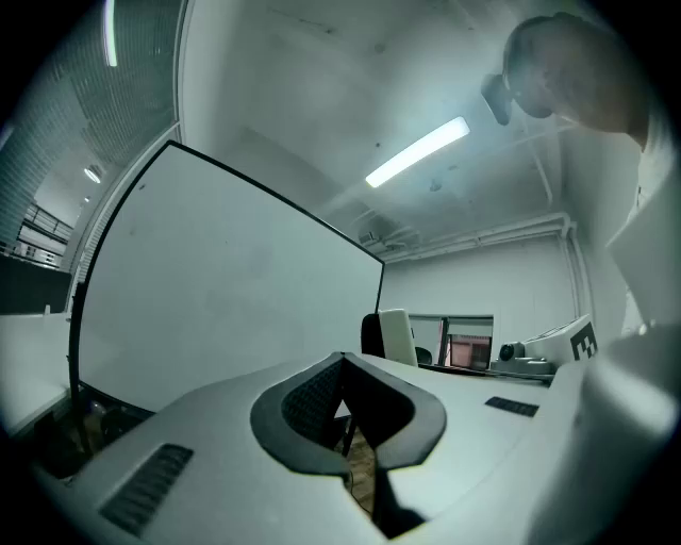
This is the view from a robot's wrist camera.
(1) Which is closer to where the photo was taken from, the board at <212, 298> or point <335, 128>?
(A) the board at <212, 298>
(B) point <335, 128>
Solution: A
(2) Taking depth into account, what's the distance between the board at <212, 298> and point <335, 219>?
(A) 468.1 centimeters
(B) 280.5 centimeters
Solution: B
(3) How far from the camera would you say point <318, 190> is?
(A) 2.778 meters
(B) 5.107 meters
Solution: A
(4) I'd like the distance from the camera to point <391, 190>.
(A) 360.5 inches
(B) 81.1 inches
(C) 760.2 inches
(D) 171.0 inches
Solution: B
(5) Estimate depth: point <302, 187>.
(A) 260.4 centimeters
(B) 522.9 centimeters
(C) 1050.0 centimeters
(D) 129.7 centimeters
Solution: A
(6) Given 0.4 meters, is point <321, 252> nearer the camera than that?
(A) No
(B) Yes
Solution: A
